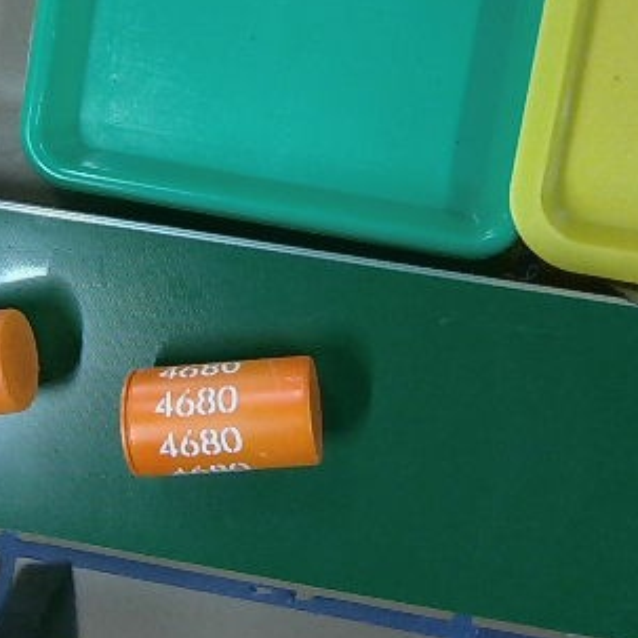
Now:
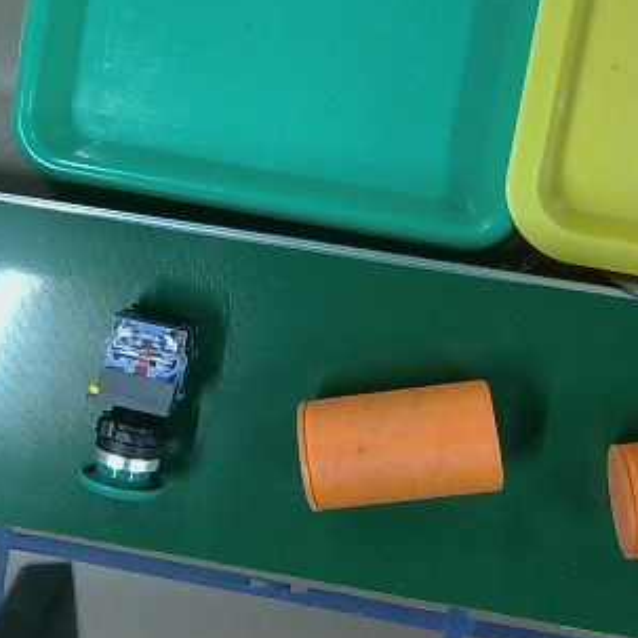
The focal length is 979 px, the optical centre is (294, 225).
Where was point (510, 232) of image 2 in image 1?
[514, 242]
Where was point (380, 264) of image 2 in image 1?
[382, 273]
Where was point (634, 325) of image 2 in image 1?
[635, 333]
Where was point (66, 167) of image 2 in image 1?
[74, 177]
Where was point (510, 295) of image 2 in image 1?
[512, 304]
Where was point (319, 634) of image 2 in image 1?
out of view
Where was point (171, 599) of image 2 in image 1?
[175, 606]
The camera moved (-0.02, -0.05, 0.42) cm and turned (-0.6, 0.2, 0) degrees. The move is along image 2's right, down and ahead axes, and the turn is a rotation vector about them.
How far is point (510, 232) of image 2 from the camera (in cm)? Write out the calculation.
In image 1: (514, 242)
Lens distortion: small
Without the rotation = (514, 242) rotated by (0.6, -0.2, 0) degrees = (510, 232)
Shift in x = 510 - 510 = 0 px, too small to triangulate
Depth ≈ 46.4 cm
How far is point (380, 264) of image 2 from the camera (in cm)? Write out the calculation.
In image 1: (382, 273)
Lens distortion: small
Without the rotation = (382, 273) rotated by (0.6, -0.2, 0) degrees = (379, 263)
Shift in x = 379 - 380 = -1 px, too small to triangulate
Depth ≈ 42.3 cm
